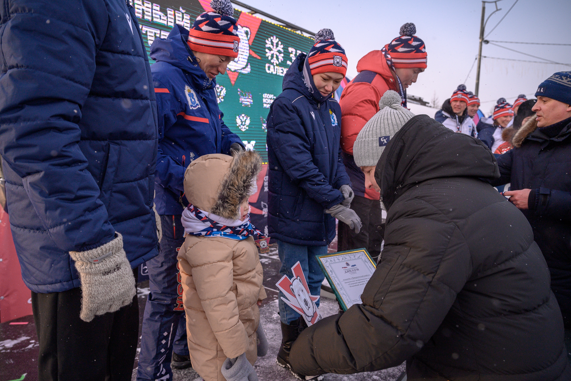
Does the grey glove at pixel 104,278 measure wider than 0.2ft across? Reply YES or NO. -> YES
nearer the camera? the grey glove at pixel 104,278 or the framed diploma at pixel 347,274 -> grey glove
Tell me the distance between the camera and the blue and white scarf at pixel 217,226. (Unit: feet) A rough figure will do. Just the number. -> 5
